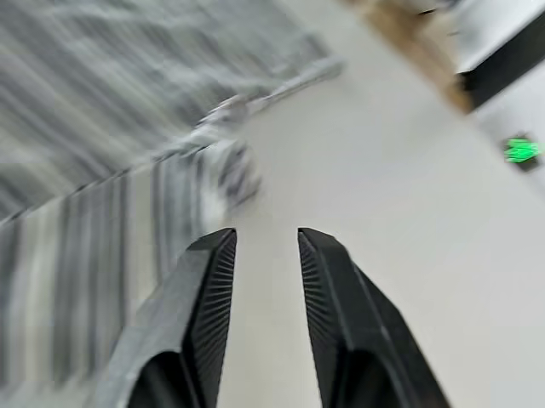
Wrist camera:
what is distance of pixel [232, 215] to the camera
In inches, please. 6
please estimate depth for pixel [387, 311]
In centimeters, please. 6
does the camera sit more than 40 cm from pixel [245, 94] No.
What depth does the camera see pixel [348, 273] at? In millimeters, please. 68
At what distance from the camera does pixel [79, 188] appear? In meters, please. 0.13
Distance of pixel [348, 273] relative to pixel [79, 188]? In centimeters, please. 13
